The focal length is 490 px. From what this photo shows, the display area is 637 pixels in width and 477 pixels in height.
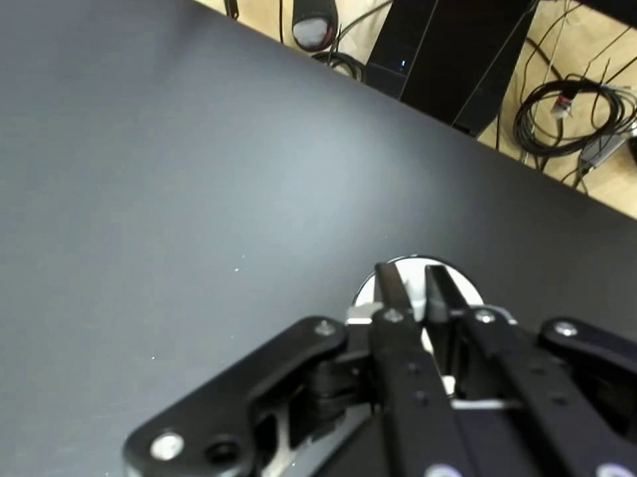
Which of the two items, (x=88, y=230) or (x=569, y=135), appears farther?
(x=569, y=135)

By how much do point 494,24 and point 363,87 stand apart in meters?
0.14

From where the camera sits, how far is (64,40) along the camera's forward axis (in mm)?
458

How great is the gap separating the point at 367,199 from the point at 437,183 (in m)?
0.07

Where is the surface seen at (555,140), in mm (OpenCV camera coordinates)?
(635, -262, 1295)

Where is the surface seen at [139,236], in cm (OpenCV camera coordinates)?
(-15.1, -0.1, 41.4)

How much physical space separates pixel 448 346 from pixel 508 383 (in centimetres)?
4.4

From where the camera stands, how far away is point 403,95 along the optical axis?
0.64 meters

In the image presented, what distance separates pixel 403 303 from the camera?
0.449 ft

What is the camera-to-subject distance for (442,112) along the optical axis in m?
0.62

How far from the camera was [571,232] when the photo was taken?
1.415ft

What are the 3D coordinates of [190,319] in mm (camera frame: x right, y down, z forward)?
(-104, 66, 398)

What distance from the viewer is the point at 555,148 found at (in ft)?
4.15

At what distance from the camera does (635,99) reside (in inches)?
45.68

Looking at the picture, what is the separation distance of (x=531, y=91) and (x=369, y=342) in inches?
55.83

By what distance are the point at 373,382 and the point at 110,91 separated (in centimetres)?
42.0

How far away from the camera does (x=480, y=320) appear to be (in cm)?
12.5

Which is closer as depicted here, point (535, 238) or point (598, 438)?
point (598, 438)

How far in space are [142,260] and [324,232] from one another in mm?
154

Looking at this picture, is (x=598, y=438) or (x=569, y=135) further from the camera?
(x=569, y=135)

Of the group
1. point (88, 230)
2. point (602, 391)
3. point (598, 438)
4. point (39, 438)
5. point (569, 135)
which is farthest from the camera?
point (569, 135)

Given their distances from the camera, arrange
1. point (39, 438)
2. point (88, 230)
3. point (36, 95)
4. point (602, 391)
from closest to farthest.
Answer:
point (602, 391)
point (39, 438)
point (88, 230)
point (36, 95)

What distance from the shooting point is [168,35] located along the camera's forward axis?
1.522ft
